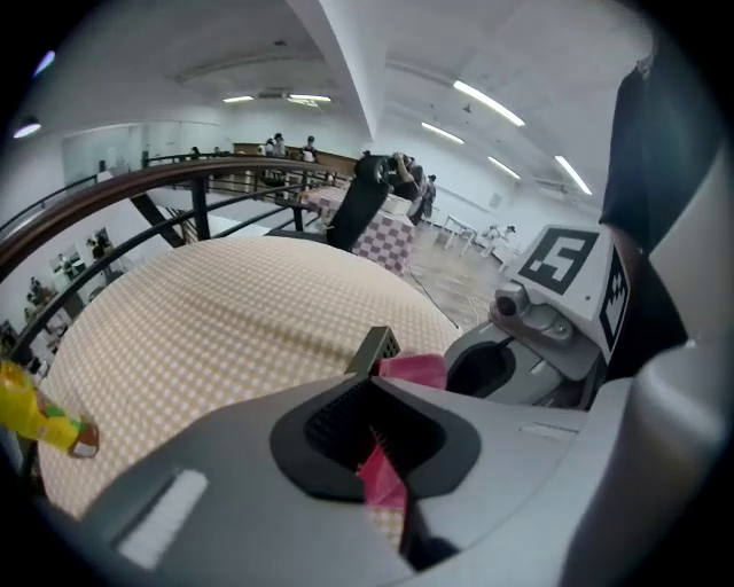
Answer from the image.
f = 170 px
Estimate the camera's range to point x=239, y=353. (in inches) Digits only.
9.3
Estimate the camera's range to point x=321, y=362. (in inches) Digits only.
10.8
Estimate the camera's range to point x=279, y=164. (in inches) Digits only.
41.8
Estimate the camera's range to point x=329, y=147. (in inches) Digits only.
193.2
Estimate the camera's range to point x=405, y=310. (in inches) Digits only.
17.7
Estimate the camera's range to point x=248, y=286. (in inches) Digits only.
13.9
